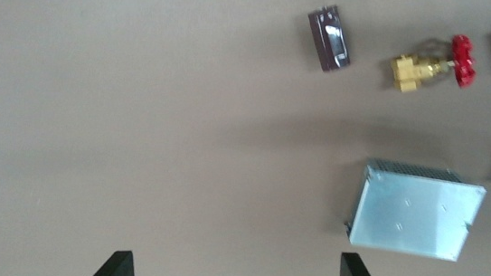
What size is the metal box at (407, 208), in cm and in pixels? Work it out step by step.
Physical size ≈ 13.4 cm
Edge pixels: (358, 200), (474, 219)
Size in the image = √((474 − 358)² + (219 − 200)²) = 118 px
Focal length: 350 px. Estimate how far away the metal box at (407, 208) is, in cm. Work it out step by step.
Depth = focal length × physical size / size in the image = 350 × 13.4 / 118 = 39.7 cm
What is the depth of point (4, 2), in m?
0.38
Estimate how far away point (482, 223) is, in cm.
44.1
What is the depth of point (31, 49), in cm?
39.4
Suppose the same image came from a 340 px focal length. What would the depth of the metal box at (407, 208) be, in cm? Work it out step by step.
Depth = focal length × physical size / size in the image = 340 × 13.4 / 118 = 38.6 cm
